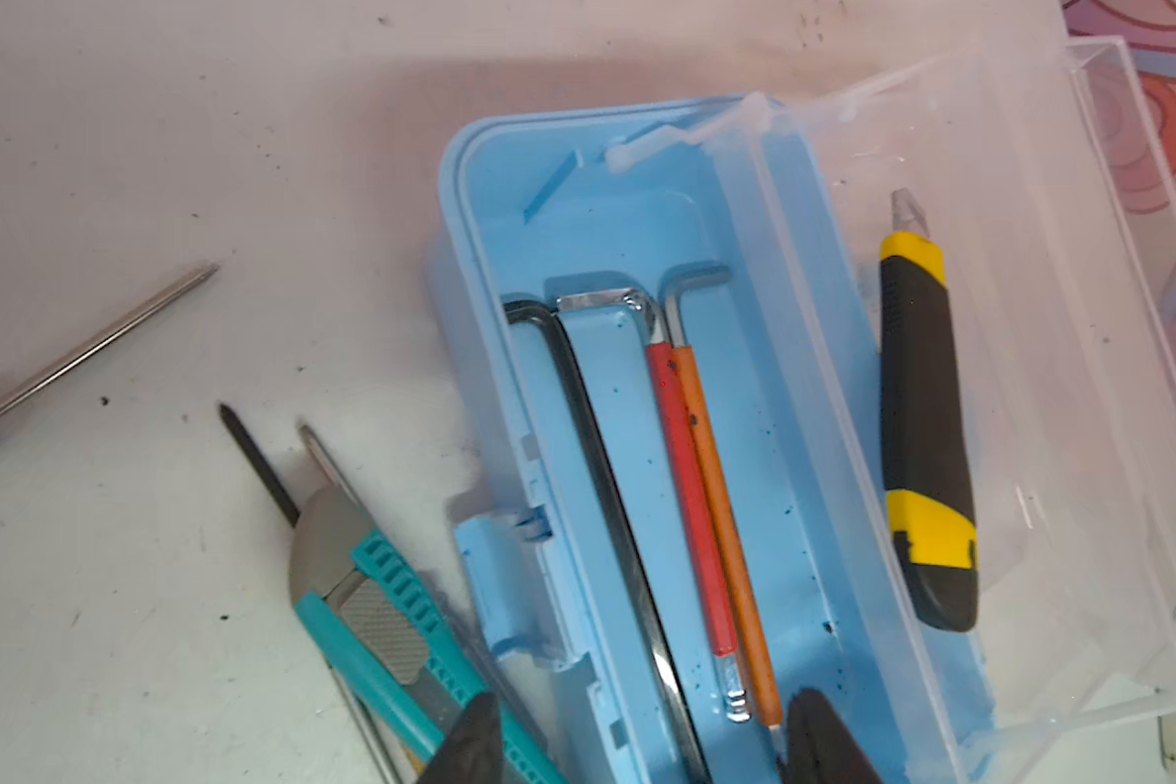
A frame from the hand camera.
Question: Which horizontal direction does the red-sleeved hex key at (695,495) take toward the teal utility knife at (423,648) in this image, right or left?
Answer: left

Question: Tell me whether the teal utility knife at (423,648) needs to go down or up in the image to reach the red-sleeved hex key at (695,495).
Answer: up

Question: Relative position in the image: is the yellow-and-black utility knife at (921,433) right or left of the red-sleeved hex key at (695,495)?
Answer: right

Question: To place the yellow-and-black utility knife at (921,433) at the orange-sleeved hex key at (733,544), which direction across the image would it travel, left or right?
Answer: left

